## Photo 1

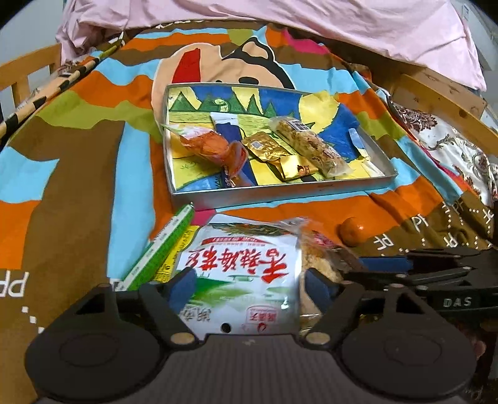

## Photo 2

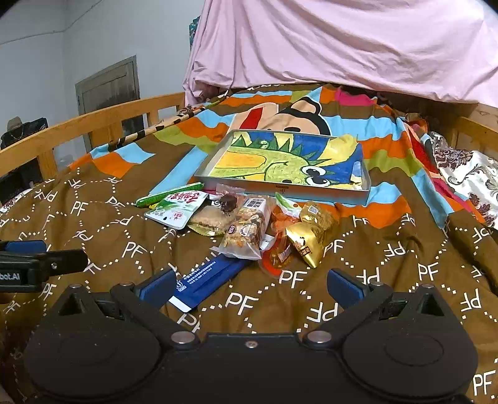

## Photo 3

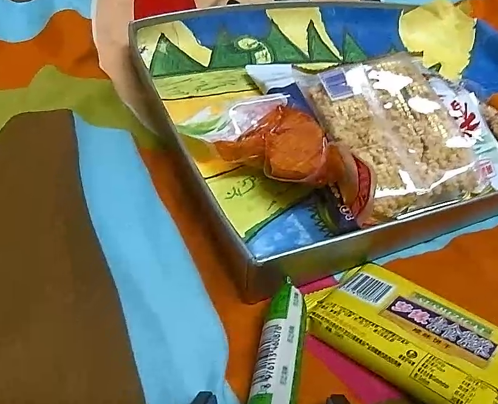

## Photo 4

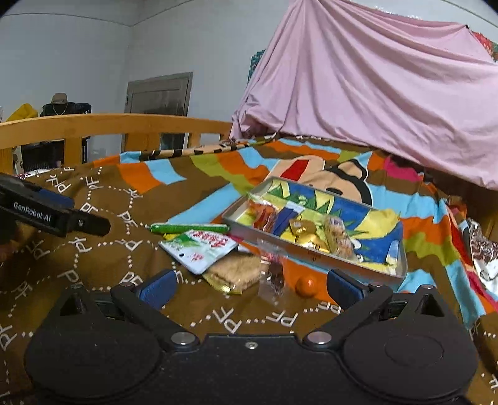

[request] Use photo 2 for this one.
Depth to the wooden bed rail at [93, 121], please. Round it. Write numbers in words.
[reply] Fifty centimetres.
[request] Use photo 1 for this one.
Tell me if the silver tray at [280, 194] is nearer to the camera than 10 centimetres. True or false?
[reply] False.
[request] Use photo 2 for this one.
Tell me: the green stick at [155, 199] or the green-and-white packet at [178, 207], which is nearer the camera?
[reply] The green-and-white packet.
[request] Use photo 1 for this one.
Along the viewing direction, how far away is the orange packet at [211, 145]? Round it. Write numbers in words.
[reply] Twenty-six centimetres.
